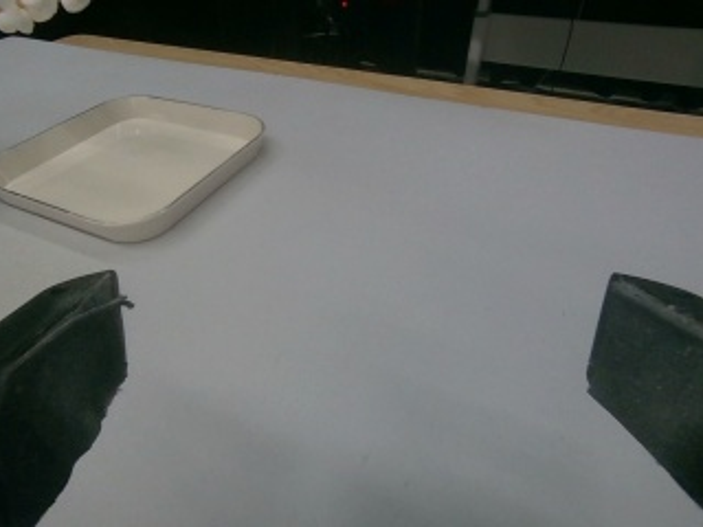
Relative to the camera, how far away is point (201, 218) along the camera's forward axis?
0.278 m

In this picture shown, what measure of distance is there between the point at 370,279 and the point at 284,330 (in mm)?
52

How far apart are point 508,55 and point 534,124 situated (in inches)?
56.16

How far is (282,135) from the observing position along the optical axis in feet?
1.191

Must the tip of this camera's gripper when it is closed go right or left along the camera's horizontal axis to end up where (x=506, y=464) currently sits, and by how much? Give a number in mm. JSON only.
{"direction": "right", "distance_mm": 55}

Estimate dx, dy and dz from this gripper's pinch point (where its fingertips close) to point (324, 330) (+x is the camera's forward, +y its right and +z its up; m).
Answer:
(0.102, -0.011, -0.024)

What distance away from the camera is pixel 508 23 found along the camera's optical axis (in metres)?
1.563

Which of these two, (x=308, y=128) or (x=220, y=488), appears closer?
(x=220, y=488)

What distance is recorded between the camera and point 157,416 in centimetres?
17.9

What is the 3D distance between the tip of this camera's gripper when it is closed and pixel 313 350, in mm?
99

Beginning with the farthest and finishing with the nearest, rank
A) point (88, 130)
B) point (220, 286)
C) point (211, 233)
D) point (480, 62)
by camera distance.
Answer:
point (480, 62), point (88, 130), point (211, 233), point (220, 286)

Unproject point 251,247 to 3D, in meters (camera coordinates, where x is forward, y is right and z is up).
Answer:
(0.259, -0.055, 0.009)

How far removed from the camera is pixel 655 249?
26.4 centimetres

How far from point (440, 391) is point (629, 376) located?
4.37 inches

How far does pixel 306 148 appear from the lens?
1.137ft

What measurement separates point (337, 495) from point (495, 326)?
0.104 meters

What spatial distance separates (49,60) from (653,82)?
5.429ft

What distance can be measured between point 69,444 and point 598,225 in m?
0.281

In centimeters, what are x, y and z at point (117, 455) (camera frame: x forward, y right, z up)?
(16.6, -8.5, -7.0)

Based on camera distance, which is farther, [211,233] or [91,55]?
[91,55]

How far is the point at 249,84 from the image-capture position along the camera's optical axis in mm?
447

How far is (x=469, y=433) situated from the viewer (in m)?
0.179

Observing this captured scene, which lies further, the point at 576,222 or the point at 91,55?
the point at 91,55

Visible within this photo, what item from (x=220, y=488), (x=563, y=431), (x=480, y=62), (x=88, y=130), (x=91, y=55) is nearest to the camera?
(x=220, y=488)

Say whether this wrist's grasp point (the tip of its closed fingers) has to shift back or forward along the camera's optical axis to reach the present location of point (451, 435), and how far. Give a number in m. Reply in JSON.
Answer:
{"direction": "forward", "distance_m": 0.065}

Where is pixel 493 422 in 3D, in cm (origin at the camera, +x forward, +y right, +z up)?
(18.2, 5.2, -5.9)

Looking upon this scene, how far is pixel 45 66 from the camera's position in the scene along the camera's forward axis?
0.490 m
